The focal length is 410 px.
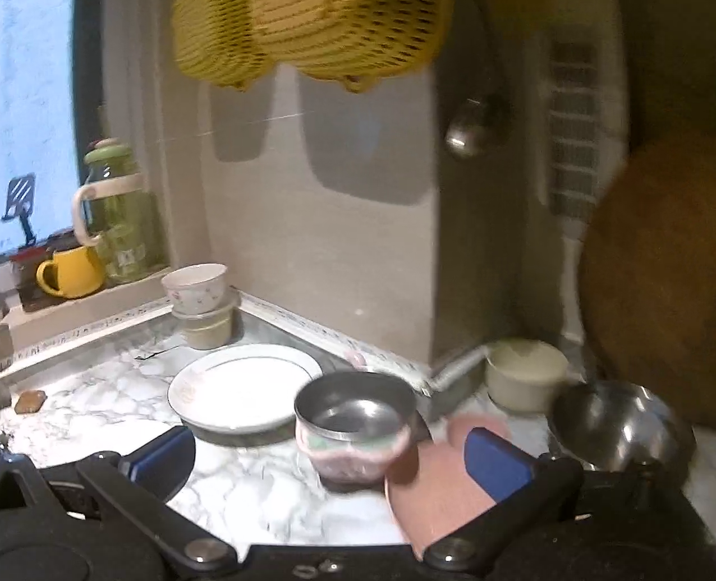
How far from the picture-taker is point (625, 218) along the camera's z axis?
1.364 feet

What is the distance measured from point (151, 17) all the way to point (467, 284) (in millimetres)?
699

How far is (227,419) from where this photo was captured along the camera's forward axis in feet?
1.60

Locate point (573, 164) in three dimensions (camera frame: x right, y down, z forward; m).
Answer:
(0.295, -0.179, 0.505)

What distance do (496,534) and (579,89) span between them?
0.58 metres

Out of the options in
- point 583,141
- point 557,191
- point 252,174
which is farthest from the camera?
point 252,174

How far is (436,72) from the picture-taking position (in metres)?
0.36

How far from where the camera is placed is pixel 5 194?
1.708 ft

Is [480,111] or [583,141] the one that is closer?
[480,111]

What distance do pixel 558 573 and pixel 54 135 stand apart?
841 mm

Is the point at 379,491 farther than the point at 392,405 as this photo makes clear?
No

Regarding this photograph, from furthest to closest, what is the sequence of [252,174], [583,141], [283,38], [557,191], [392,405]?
1. [252,174]
2. [557,191]
3. [583,141]
4. [392,405]
5. [283,38]

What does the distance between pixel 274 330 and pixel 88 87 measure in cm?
58.0

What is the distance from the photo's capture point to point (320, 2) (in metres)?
0.31

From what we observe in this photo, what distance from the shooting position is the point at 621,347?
46.2 cm

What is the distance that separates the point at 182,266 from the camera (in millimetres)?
722

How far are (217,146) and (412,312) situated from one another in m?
0.44

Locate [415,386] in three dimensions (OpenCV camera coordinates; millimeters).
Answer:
(66, 107, 463)

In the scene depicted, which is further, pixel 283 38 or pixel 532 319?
pixel 532 319

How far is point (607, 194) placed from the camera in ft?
1.38

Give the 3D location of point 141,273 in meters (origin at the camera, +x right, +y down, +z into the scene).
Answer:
(-0.382, -0.036, 0.676)

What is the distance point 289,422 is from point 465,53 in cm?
46.4

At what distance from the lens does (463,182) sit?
43.1 centimetres
